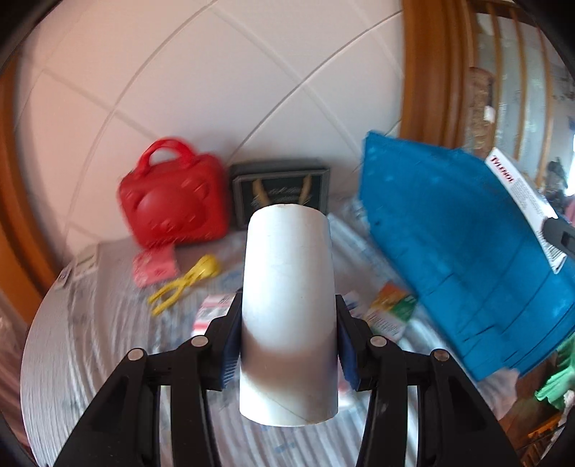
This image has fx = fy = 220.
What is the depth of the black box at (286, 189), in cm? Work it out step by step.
True size ≈ 27.4 cm
Edges: (232, 196), (328, 185)
Size in the image = sqrt((328 - 232)^2 + (196 - 185)^2) = 97 px
Distance from the camera = focal length * true size / size in the image = 220 * 27.4 / 97 = 62.1 cm
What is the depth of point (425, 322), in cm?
36.8
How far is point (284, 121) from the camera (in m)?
0.64
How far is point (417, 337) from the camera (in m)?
0.35
